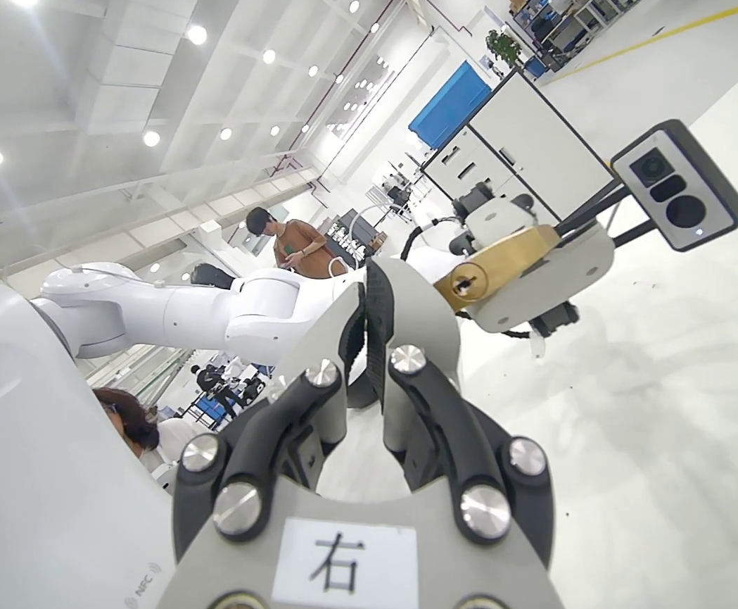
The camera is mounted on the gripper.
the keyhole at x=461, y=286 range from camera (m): 0.13
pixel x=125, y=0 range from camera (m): 2.27
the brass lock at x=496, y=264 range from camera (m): 0.12
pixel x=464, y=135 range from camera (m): 1.93
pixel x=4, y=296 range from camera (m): 0.32
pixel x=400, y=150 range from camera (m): 5.67
